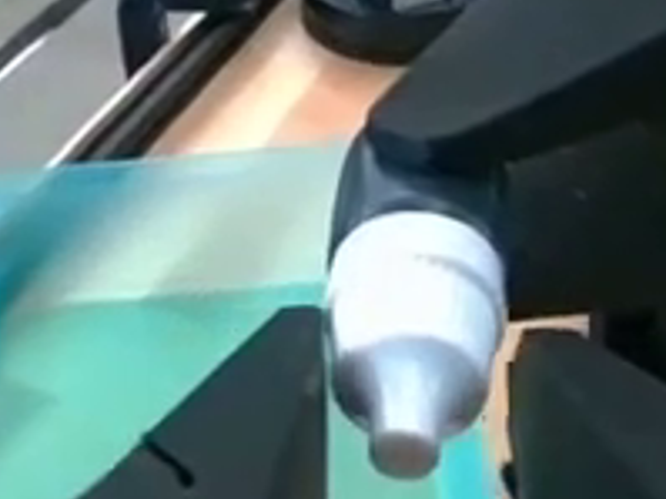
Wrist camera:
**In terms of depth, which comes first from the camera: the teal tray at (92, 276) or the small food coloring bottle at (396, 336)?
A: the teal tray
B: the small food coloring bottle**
B

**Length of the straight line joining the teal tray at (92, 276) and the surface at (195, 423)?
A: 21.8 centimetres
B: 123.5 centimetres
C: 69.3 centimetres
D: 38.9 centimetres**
D

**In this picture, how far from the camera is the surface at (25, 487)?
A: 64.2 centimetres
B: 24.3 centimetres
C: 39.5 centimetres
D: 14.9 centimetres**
C

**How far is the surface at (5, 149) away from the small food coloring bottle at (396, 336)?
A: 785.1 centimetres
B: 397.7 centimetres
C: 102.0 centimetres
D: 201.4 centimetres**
D

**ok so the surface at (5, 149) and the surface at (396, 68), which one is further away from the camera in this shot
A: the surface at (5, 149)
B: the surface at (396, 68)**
A

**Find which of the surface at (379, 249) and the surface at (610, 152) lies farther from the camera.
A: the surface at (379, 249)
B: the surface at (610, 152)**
B

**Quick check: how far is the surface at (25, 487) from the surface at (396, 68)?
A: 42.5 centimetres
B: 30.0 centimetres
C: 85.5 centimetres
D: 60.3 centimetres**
B

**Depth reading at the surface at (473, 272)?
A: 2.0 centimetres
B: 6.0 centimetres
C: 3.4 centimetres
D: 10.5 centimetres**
D

